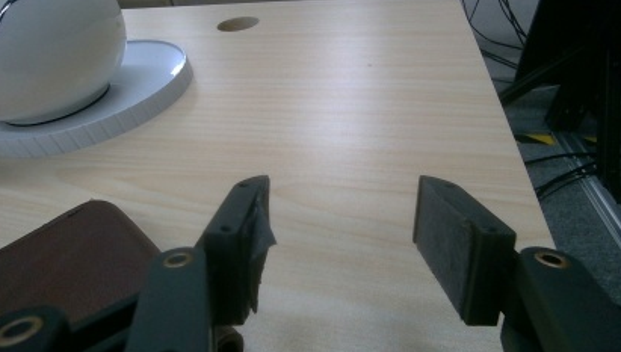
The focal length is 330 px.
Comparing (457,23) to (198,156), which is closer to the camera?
(198,156)

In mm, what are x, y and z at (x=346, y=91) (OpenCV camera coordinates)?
(27, -62, 241)

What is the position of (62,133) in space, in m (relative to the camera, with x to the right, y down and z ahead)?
(-0.179, -0.031, 0.237)

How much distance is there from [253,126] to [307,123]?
0.040 m

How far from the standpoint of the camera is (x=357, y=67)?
0.873 ft

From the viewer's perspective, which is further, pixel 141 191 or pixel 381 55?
pixel 381 55

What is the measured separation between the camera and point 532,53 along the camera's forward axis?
1.155 m

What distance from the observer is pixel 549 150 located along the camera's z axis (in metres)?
1.104

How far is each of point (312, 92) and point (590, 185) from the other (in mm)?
1129

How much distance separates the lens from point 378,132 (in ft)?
0.650

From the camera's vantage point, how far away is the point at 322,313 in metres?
0.126

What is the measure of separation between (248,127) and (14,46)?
0.470ft

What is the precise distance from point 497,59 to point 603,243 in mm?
884

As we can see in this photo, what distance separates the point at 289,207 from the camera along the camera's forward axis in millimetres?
168

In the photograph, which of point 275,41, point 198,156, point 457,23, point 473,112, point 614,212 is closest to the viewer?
point 473,112

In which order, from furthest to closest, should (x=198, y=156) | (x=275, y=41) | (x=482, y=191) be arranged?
1. (x=275, y=41)
2. (x=198, y=156)
3. (x=482, y=191)

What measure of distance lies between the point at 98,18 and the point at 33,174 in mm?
125

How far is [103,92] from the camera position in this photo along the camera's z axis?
0.265 m

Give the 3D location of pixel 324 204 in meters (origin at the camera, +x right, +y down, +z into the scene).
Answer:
(0.007, 0.014, 0.165)

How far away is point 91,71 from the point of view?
0.232 metres

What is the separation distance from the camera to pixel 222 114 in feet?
0.826

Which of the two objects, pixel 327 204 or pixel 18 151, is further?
pixel 18 151

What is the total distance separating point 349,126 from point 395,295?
0.113 m
